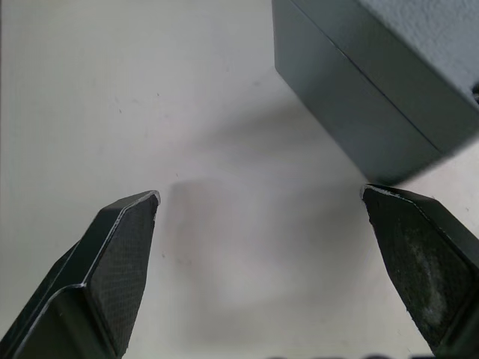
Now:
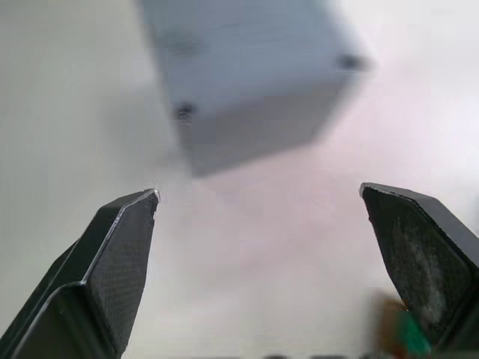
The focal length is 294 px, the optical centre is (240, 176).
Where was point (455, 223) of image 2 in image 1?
on the gripper
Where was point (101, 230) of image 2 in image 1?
on the gripper
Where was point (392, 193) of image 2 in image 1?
on the gripper
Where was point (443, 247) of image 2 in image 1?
on the gripper
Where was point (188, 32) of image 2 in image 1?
out of view
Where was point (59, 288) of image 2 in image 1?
on the gripper
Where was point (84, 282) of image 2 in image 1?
on the gripper
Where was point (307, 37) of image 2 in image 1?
out of view
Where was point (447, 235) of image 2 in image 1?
on the gripper
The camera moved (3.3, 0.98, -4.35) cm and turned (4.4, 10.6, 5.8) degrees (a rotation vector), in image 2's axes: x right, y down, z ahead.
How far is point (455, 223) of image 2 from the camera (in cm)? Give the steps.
Same point in image 1: it moves with the camera, so can't triangulate
Depth by eye ≈ 6.6 cm
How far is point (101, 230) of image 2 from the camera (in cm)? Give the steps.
Same point in image 1: it moves with the camera, so can't triangulate
Depth by eye ≈ 6.7 cm
